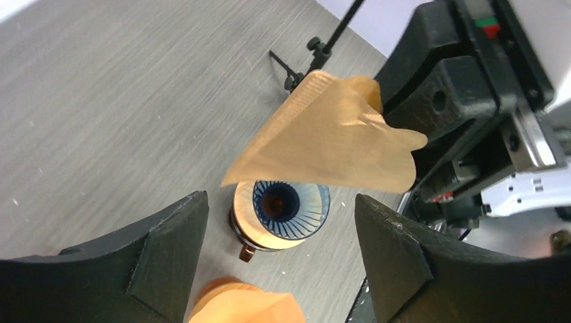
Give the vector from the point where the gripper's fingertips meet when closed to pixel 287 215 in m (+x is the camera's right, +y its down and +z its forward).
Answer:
(0.005, 0.053, 0.244)

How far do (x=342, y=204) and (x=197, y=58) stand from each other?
36.8 cm

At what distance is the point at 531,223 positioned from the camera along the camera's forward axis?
2.122ft

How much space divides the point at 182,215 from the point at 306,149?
0.186ft

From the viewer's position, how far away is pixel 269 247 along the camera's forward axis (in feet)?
1.228

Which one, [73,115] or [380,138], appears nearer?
[380,138]

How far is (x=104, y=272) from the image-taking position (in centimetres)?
6.4

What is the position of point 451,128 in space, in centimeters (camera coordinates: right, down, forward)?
(5.9, -1.2, 10.3)

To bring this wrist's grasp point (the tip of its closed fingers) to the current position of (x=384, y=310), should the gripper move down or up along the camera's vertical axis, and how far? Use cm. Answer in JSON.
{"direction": "down", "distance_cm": 3.5}

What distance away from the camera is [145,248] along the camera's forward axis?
83 millimetres

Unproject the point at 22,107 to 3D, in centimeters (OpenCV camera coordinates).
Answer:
(-37.7, -8.0, 41.3)

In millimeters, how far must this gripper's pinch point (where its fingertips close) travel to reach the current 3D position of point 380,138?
59

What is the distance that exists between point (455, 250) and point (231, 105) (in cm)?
47.5

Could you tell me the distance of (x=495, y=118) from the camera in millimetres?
97

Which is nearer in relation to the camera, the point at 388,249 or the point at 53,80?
the point at 388,249

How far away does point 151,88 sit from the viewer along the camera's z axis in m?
0.477

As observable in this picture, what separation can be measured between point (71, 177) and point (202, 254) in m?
0.214

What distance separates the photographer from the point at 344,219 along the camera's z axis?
1.695 feet

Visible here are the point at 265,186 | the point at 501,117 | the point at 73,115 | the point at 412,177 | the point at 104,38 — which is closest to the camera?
the point at 501,117

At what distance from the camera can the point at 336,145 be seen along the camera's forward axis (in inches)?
4.79

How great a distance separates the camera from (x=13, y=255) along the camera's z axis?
0.366m

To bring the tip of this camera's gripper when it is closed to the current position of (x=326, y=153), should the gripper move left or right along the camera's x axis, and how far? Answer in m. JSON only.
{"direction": "right", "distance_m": 0.020}

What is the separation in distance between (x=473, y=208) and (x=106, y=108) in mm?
576

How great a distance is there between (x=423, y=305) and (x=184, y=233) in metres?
0.086

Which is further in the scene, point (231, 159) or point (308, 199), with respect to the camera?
point (231, 159)

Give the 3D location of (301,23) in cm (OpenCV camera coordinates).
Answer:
(3.5, -29.5, 60.9)

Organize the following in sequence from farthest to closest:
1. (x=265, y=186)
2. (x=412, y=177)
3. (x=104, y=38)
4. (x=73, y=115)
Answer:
(x=104, y=38), (x=73, y=115), (x=265, y=186), (x=412, y=177)
